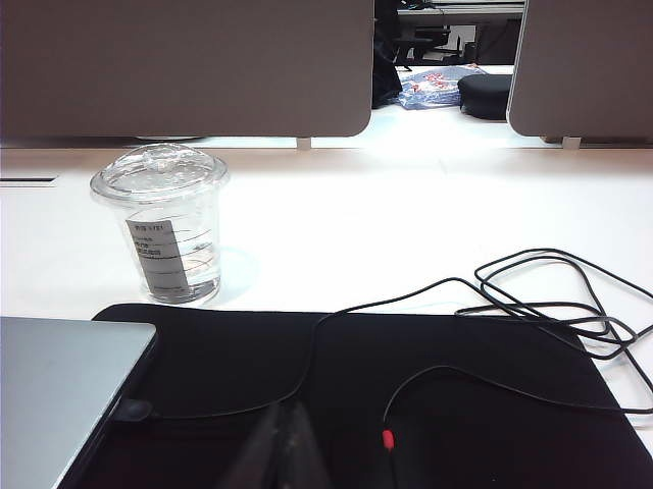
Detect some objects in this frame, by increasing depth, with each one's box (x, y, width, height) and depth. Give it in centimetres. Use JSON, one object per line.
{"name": "black desk mat", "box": [81, 305, 572, 184], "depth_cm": 25.9}
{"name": "silver laptop", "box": [0, 317, 155, 172], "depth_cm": 27.4}
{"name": "clear plastic cup", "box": [91, 143, 138, 161], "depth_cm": 31.3}
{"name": "gray desk divider", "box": [1, 0, 372, 139], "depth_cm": 65.1}
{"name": "black pouch", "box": [458, 74, 54, 46], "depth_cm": 83.9}
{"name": "clear plastic bag", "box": [398, 65, 88, 45], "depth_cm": 98.7}

